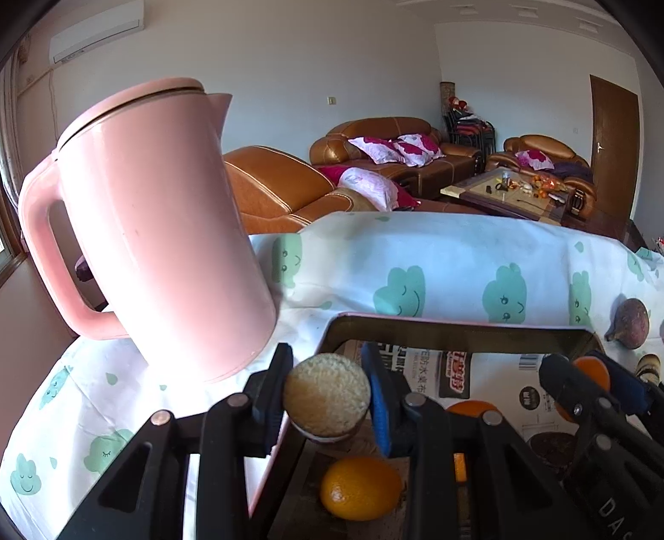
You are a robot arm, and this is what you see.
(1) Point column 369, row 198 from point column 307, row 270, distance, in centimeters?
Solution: 98.6 centimeters
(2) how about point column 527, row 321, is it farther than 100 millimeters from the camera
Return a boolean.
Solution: True
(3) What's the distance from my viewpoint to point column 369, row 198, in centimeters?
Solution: 115.2 centimeters
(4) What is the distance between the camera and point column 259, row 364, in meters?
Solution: 0.192 meters
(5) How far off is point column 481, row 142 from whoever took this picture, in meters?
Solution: 2.947 meters
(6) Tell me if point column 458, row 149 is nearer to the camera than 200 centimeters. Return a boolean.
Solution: False
